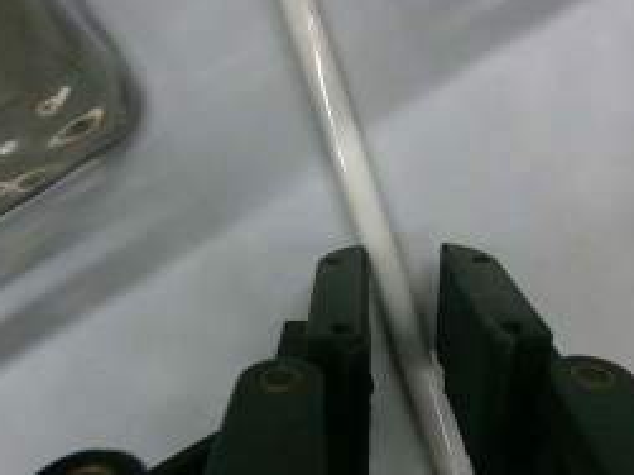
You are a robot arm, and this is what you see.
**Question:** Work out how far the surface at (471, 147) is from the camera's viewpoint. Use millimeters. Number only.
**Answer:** 111

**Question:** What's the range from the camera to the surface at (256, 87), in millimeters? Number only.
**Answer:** 112

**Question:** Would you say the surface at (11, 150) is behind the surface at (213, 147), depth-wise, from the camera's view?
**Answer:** No.

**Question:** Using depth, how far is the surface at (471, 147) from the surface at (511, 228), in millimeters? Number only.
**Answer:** 19

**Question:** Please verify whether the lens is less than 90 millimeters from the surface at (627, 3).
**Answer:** No.

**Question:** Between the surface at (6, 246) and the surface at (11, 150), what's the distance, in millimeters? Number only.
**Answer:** 34

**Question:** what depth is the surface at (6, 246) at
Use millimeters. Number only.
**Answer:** 113

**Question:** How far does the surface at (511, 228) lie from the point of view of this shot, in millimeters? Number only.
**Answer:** 111

